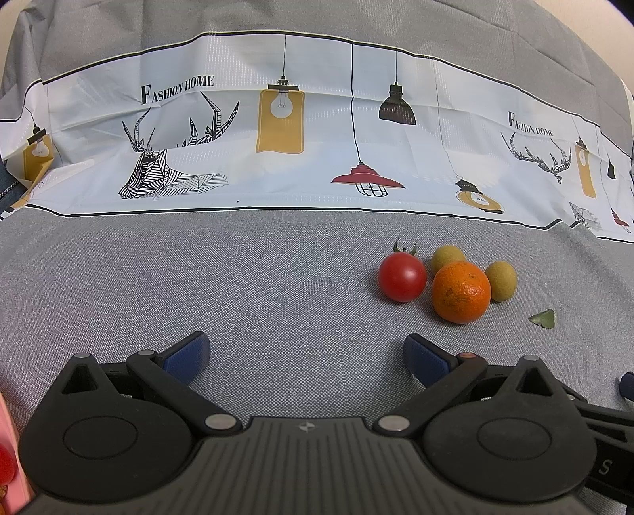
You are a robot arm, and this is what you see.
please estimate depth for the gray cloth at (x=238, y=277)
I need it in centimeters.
Roughly 18.7 cm.
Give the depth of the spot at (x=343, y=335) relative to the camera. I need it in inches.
Roughly 6.1 in.
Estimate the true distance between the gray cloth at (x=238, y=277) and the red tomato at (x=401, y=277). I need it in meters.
Roughly 0.102 m.
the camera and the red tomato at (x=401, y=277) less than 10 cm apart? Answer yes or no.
No.
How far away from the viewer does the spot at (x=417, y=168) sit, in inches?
Roughly 13.6 in.
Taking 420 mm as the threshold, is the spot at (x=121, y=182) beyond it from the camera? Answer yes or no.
No.
